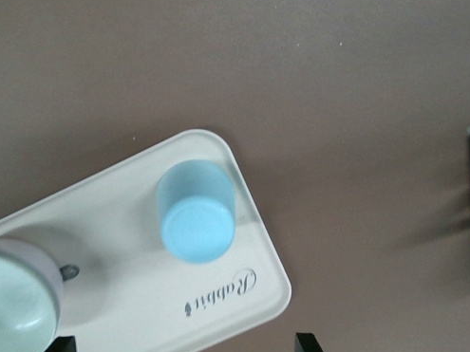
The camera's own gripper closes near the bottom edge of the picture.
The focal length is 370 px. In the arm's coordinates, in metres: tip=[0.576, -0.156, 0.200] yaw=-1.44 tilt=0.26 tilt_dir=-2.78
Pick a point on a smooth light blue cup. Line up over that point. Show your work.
Smooth light blue cup: pixel (196, 195)
Where the gripper would land: (186, 233)
Gap right in the image ≈ 0.008 m
Gap up in the image ≈ 0.027 m
Image right, in the arm's axes = (cos(yaw), sin(yaw)) = (cos(-1.44), sin(-1.44)) = (0.130, -0.991)
Image up, in the arm's axes = (-sin(yaw), cos(yaw)) = (0.991, 0.130)
Move = gap right × image right + gap up × image up = 0.008 × (0.130, -0.991) + 0.027 × (0.991, 0.130) = (0.028, -0.004) m
New position = tip + move = (0.576, -0.156) + (0.028, -0.004) = (0.604, -0.160) m
Length of the move = √(0.028² + (-0.004)²) = 0.028 m
Lined up before moving (within 0.02 m)? 0.028 ≥ 0.02, so no
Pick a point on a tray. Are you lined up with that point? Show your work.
Tray: pixel (141, 309)
Where the gripper would land: (186, 233)
Gap right in the image ≈ -0.053 m
Gap up in the image ≈ -0.123 m
Image right, in the arm's axes = (cos(yaw), sin(yaw)) = (cos(-1.44), sin(-1.44)) = (0.130, -0.991)
Image up, in the arm's axes = (-sin(yaw), cos(yaw)) = (0.991, 0.130)
Move = gap right × image right + gap up × image up = -0.053 × (0.130, -0.991) + (-0.123) × (0.991, 0.130) = (-0.129, 0.037) m
New position = tip + move = (0.576, -0.156) + (-0.129, 0.037) = (0.447, -0.119) m
Length of the move = √((-0.129)² + 0.037²) = 0.134 m
Lined up (within 0.02 m)? 0.134 ≥ 0.02, so no
